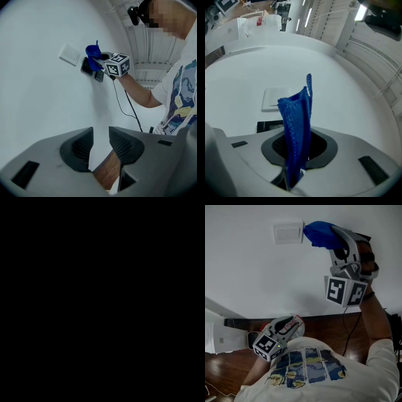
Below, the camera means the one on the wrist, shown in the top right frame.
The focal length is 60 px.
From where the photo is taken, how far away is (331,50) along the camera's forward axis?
1264mm

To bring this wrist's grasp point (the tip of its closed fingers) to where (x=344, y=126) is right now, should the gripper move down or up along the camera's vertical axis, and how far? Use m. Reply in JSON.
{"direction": "down", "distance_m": 0.056}

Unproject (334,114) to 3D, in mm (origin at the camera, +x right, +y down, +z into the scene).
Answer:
(120, 60, 204)

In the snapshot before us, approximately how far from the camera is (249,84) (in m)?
0.185

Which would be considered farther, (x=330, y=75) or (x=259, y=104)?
(x=330, y=75)

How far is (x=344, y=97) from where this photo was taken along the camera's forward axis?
292mm

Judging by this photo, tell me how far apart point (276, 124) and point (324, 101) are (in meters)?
0.193

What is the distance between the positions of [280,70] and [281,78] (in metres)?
0.082

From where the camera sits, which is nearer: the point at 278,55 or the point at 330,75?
the point at 330,75

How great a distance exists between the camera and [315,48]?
1.152 metres

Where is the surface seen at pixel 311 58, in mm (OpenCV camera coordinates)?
(86, -441, 573)

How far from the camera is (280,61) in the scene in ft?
1.197

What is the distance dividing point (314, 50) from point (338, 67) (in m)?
0.887

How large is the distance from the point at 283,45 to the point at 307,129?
4.839ft

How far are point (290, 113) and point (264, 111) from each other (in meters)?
0.122

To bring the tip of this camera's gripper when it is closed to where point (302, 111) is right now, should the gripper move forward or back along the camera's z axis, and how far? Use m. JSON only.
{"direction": "back", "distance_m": 0.025}

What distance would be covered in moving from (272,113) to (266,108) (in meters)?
0.023

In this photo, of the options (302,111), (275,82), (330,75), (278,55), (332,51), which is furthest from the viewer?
(332,51)

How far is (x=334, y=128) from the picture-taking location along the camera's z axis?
0.553ft

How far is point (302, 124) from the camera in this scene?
74 mm

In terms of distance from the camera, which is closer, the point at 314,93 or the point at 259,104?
the point at 259,104

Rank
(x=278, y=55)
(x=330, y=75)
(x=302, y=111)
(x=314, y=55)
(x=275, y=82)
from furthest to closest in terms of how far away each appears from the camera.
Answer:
(x=314, y=55)
(x=278, y=55)
(x=330, y=75)
(x=275, y=82)
(x=302, y=111)

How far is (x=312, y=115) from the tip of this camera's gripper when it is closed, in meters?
0.081

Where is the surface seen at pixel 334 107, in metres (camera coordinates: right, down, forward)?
(0.126, 0.038, 0.223)

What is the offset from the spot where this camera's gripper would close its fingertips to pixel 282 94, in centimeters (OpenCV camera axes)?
(-6.0, -6.5, 8.0)

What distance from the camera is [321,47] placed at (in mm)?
1173

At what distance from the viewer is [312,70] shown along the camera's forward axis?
1.244ft
